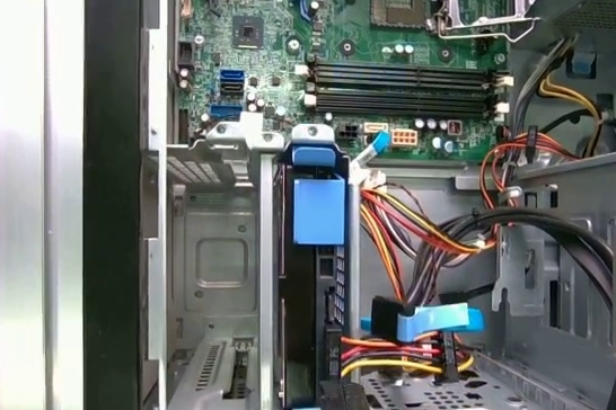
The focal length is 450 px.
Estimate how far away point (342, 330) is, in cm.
18.7
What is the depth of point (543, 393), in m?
0.249
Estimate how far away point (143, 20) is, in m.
0.161
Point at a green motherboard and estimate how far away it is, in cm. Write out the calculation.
Pixel: (255, 23)
Edges: (178, 56), (507, 56)
Span in pixels = 507 - 178 = 329 px
True span ~ 24.6 cm
Depth = focal length * true span / span in pixels = 450 * 24.6 / 329 = 33.6 cm
